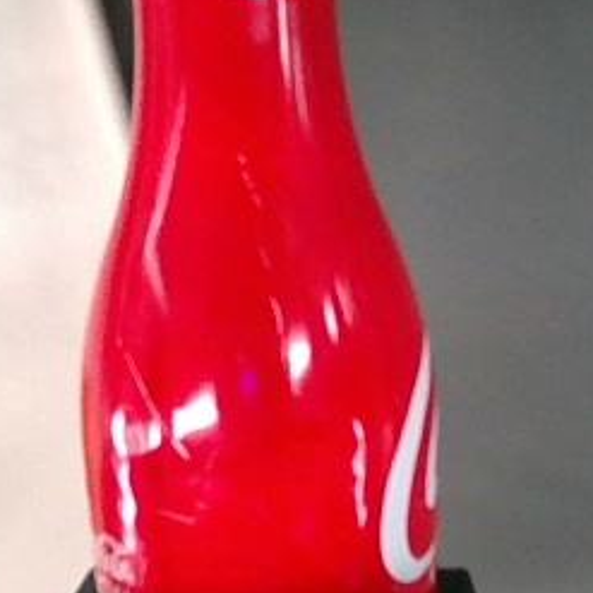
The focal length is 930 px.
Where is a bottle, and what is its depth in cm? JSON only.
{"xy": [258, 402], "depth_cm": 10.9}
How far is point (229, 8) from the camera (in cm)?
11.2
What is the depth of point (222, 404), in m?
0.11
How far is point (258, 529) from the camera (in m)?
0.11
